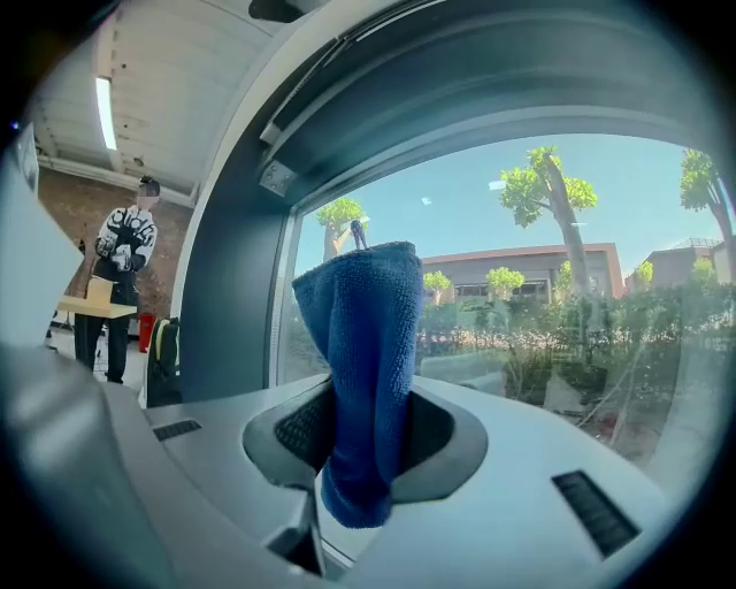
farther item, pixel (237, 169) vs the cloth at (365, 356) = pixel (237, 169)
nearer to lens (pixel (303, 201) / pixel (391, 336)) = pixel (391, 336)
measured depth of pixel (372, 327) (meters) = 0.076
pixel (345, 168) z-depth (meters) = 0.182
